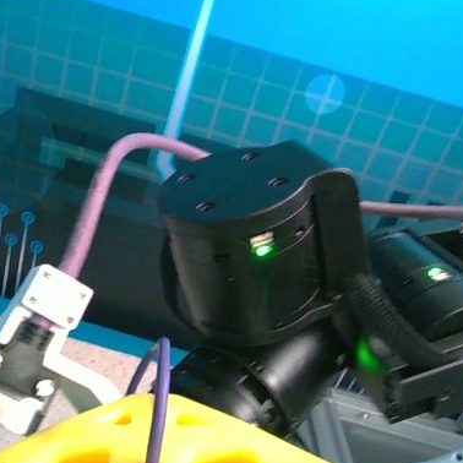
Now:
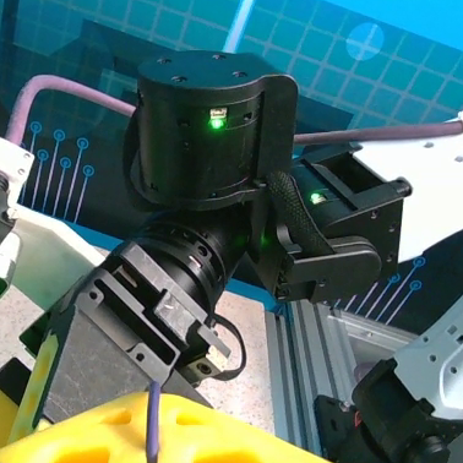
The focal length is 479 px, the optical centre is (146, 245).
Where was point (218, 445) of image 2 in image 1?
on the gripper
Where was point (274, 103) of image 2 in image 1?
moved
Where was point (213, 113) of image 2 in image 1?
moved
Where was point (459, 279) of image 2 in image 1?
hidden
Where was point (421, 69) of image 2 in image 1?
[390, 120]
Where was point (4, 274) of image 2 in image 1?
moved
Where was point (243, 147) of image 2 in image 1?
moved
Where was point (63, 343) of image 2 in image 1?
moved
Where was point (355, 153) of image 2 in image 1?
moved
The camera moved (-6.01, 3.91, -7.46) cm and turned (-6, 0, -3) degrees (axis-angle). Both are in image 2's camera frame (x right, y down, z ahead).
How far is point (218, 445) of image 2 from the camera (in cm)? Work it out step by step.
Match in image 1: it moves with the camera, so can't triangulate
Depth ≈ 7.1 cm
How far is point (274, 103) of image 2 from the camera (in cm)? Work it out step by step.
Match in image 1: it moved, so can't triangulate
Depth ≈ 20.2 cm
